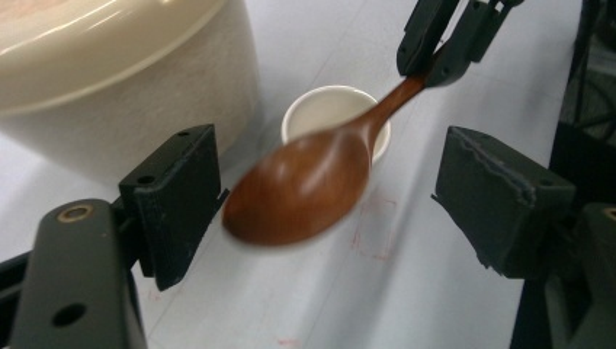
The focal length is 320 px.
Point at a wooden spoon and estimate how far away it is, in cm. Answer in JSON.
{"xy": [298, 192], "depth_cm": 11.3}
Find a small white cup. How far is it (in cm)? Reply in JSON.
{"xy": [330, 105], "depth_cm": 20.4}
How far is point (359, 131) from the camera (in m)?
0.130
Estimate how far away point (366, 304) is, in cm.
20.2
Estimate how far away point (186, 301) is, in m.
0.211
